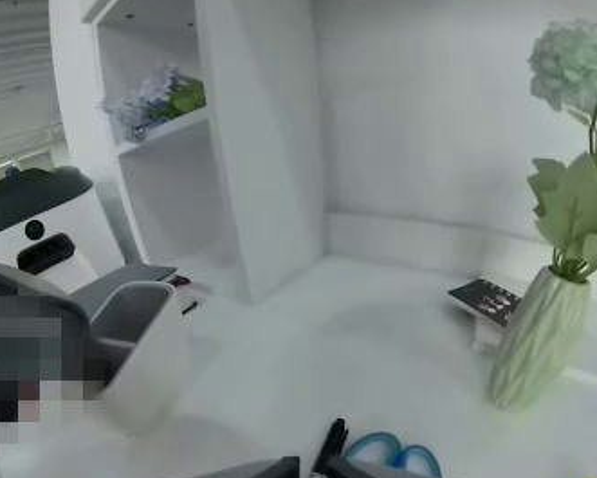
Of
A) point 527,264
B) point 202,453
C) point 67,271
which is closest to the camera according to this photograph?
point 202,453

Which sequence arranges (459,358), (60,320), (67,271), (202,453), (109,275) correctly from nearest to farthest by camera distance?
(60,320), (202,453), (459,358), (109,275), (67,271)

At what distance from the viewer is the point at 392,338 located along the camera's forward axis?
28.4cm

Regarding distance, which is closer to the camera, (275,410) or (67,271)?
(275,410)

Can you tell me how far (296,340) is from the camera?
0.984 ft

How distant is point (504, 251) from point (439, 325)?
0.194 meters

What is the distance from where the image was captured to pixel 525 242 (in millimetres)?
354

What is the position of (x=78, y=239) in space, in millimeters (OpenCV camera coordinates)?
(-647, -40, 713)

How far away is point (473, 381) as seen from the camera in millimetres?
207

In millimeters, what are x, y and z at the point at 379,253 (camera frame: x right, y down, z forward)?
(148, 22, 492)

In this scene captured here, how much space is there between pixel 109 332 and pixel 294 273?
0.294 metres

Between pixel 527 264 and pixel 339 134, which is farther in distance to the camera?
pixel 339 134

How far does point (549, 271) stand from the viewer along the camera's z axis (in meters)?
0.149

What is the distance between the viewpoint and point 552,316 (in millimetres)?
137

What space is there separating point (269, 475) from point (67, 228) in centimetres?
90.7

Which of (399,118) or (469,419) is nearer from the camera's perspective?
(469,419)

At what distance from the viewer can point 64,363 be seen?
3.03 inches

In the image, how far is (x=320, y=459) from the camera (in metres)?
0.154

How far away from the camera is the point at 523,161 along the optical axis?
1.131ft

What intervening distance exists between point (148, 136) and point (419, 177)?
41.6cm

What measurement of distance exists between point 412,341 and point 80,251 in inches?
35.33

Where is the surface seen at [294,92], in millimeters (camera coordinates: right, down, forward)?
(-7, -225, 423)

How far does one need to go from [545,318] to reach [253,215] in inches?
13.09
